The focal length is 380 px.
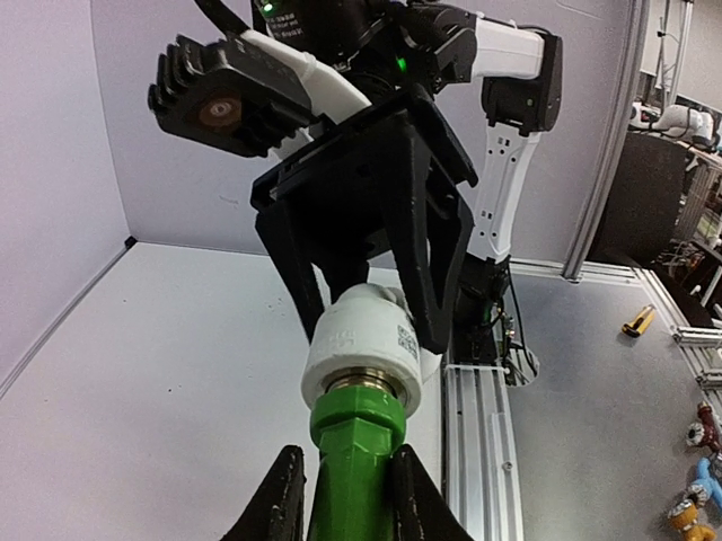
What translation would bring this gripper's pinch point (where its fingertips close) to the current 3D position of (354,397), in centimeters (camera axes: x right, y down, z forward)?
(0.1, -1.6, 0.4)

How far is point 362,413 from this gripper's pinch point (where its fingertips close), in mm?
13

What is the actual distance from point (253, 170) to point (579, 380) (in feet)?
2.309

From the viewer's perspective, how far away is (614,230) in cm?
122.5

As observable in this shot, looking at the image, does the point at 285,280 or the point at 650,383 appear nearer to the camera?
the point at 285,280

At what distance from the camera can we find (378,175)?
5.53 inches

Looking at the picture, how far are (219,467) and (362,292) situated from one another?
15.97 inches

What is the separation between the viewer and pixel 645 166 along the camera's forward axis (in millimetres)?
1091

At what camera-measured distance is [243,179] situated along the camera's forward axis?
74.6 cm

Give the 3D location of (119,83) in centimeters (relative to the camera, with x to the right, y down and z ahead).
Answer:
(-49.3, -38.1, 65.1)

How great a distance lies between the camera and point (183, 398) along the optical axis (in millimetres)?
497

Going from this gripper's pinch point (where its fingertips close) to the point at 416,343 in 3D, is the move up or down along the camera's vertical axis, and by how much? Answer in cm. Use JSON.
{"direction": "up", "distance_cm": 2.5}

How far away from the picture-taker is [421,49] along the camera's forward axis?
0.213m

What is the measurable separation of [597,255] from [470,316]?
515 mm

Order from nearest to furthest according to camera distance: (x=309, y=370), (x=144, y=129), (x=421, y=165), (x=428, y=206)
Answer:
(x=309, y=370)
(x=421, y=165)
(x=428, y=206)
(x=144, y=129)

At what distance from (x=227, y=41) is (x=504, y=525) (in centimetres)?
49.5

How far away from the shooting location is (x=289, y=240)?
0.157 meters

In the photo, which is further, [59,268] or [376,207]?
[59,268]

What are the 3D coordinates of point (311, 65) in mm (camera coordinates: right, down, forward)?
(-15, -77, 136)

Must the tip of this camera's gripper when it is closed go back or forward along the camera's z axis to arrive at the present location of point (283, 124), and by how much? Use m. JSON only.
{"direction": "forward", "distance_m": 0.030}

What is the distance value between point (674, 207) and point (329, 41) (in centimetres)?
160.9

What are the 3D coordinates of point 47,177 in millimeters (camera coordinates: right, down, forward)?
(-588, -167, 570)

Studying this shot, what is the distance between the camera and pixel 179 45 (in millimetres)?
96

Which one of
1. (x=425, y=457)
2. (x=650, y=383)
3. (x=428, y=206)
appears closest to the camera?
(x=428, y=206)

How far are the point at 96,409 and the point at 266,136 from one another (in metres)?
0.550

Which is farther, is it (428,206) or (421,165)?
(428,206)

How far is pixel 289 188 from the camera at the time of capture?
6.43 inches
